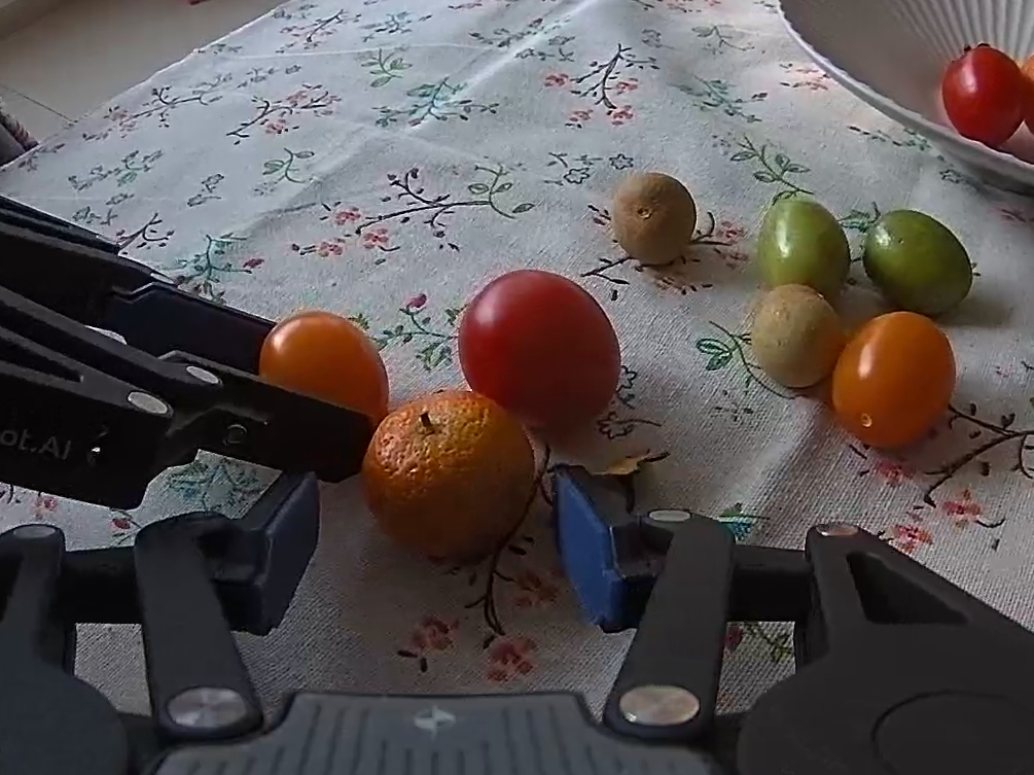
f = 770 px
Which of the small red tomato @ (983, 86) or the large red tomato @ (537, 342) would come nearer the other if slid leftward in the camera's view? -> The small red tomato
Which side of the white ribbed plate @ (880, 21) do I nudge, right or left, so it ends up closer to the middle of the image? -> Right
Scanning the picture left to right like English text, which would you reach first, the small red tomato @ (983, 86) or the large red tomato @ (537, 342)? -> The large red tomato
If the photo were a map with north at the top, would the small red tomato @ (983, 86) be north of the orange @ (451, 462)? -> Yes
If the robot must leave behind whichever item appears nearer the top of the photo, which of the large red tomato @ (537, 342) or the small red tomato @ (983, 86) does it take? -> The large red tomato
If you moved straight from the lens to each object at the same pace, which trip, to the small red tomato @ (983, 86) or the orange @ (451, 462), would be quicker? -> The orange
